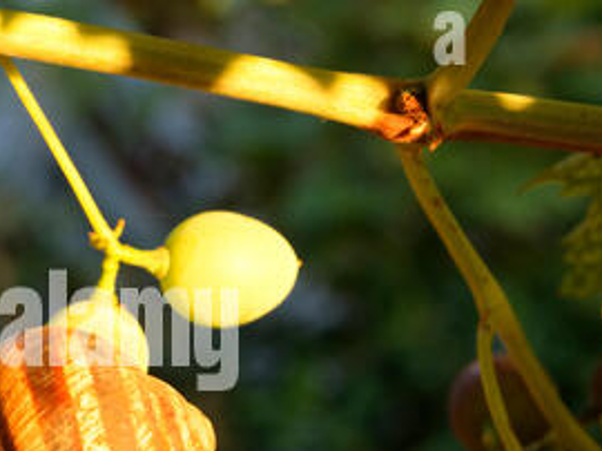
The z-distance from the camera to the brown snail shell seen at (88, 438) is 23.9 cm.
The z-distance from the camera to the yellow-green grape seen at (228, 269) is 25.0 cm.
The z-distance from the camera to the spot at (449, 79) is 24.3 cm.
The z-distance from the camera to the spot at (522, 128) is 24.5 cm.
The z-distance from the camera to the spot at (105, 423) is 23.9 cm.
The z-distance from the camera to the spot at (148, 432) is 24.0 cm.
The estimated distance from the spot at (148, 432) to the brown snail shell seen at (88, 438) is 0.8 cm.
